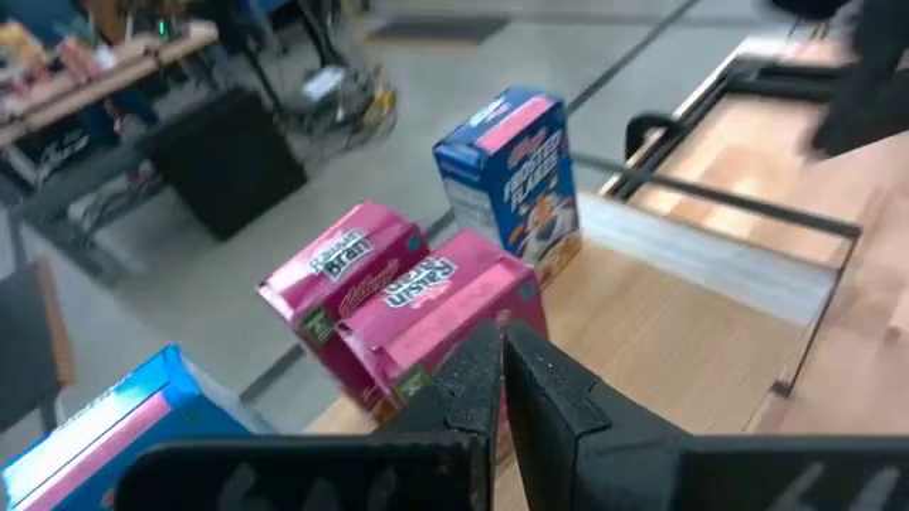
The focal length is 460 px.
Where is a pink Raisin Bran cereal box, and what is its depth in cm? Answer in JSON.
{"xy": [469, 286], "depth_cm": 17.5}
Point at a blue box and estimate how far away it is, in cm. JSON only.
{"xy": [503, 158], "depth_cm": 24.7}
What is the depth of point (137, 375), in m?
0.186
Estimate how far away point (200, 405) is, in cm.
17.9
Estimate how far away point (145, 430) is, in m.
0.169
